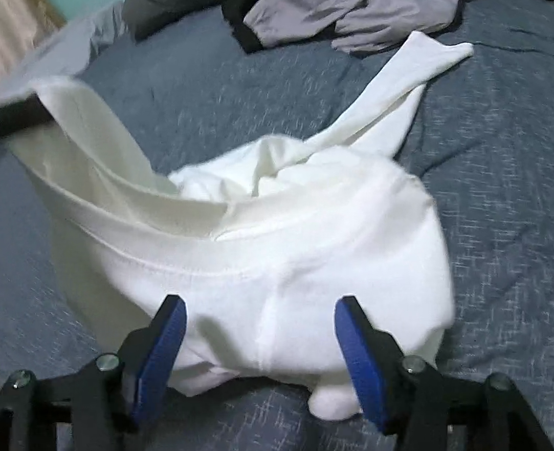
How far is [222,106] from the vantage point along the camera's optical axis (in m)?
0.42

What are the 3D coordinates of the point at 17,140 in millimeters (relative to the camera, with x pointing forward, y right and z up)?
(110, -125, 41)

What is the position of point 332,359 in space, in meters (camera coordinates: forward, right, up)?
(0.144, 0.028, -0.066)

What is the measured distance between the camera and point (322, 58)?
16.93 inches

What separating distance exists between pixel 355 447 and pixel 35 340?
0.39 metres

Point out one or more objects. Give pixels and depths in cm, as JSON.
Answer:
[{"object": "crumpled white long-sleeved garment", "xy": [261, 249], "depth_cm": 15.6}]

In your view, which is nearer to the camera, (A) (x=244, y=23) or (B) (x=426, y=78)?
(B) (x=426, y=78)

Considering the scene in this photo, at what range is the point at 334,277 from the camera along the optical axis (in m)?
0.15

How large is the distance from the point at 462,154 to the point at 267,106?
0.25m

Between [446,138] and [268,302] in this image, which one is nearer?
[268,302]

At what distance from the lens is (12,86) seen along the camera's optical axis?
848mm

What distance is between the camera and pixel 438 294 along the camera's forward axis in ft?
0.44

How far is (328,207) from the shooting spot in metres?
0.16

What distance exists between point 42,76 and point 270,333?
1.29 metres

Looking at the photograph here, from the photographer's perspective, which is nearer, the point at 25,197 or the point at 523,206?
the point at 523,206

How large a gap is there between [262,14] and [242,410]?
1.931 ft

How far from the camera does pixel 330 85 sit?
38.2cm

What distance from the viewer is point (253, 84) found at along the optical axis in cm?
43.5
